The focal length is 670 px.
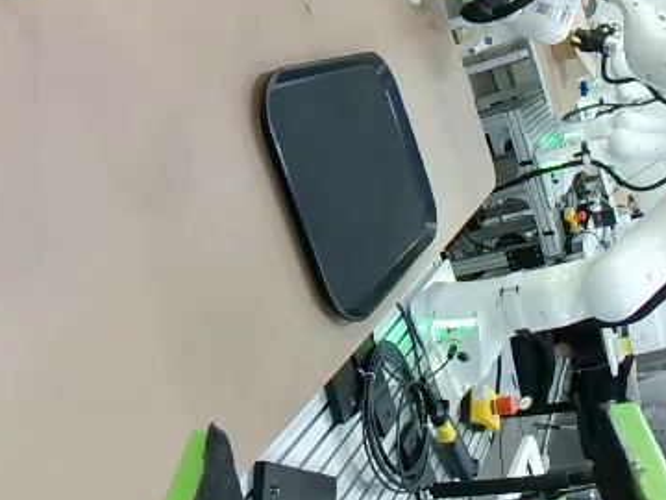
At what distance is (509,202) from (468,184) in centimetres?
172.3

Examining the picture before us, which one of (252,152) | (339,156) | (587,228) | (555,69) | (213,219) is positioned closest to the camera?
(213,219)

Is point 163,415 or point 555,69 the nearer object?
point 163,415

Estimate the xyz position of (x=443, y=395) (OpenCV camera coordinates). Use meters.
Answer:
(0.193, 0.259, 1.156)

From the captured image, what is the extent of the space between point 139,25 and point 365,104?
0.372 m

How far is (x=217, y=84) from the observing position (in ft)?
1.844

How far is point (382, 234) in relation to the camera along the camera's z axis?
0.775m

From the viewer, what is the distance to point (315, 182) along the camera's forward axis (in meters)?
0.664

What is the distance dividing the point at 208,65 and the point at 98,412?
1.011 feet

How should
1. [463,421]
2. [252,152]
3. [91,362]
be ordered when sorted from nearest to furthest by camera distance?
1. [91,362]
2. [252,152]
3. [463,421]

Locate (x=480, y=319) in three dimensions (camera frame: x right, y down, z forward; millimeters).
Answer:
(258, 123, 1151)

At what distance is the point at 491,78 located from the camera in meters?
3.054

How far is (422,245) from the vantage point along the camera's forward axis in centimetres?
85.7

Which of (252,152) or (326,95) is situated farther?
(326,95)

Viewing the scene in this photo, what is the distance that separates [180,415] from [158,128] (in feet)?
0.692

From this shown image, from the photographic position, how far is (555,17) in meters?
1.186

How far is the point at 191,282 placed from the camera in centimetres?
49.0

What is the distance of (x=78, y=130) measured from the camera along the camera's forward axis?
41.7cm

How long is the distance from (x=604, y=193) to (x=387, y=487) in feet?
7.702

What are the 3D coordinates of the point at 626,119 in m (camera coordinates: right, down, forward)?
(1.266, -0.563, 2.658)

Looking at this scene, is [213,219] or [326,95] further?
[326,95]

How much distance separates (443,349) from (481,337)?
0.257 ft

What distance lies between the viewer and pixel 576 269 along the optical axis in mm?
1091
